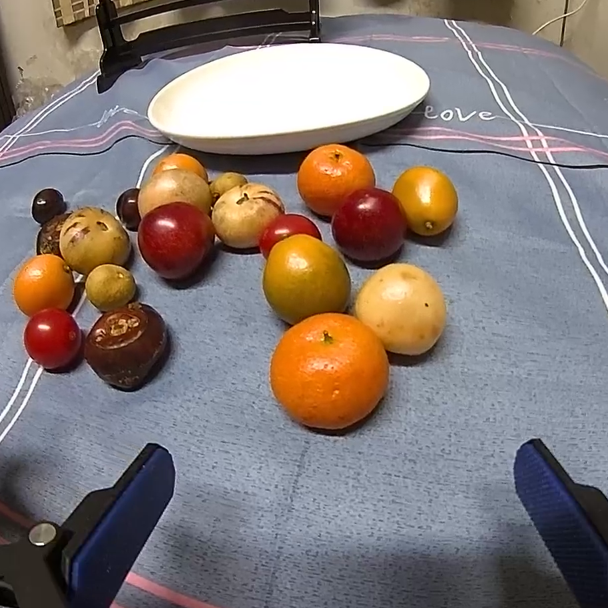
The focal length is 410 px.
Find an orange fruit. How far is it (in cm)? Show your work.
Location: (330, 364)
Endpoints: (269, 372), (388, 372)
Size in the image = 388 - 269 = 119 px
Actual size ≈ 4.3 cm
Distance = focal length × actual size / size in the image = 410 × 4.3 / 119 = 14.8 cm
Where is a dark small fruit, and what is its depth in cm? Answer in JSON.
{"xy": [126, 342], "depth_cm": 15.9}
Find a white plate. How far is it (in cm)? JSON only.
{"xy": [293, 95], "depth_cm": 35.3}
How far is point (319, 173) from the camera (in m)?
0.218
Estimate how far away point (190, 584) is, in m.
0.111
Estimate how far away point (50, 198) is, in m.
0.250
